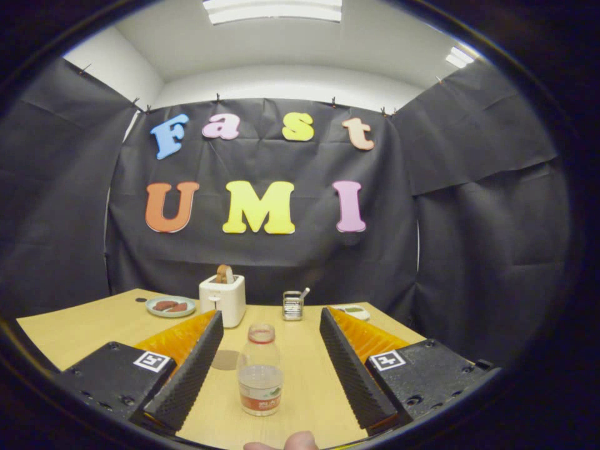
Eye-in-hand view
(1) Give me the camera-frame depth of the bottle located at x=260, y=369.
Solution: approximately 17.3cm
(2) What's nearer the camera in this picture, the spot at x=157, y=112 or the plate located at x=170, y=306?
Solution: the plate located at x=170, y=306
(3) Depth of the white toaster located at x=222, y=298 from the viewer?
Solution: approximately 53.3cm
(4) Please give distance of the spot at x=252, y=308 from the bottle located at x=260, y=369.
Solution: approximately 60.6cm
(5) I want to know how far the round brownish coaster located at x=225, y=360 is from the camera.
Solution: approximately 35.6cm
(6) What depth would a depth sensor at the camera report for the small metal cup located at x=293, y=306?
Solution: approximately 67.4cm
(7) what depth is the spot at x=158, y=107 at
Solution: approximately 115.5cm
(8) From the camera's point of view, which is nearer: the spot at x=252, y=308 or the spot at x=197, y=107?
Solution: the spot at x=252, y=308
